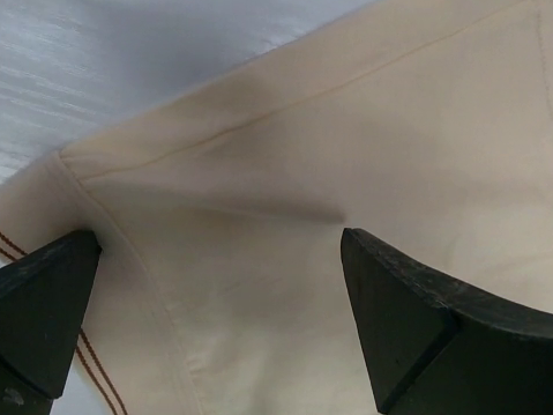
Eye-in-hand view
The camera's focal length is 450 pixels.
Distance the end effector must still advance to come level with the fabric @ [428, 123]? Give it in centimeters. 3.8
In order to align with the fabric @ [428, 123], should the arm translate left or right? right
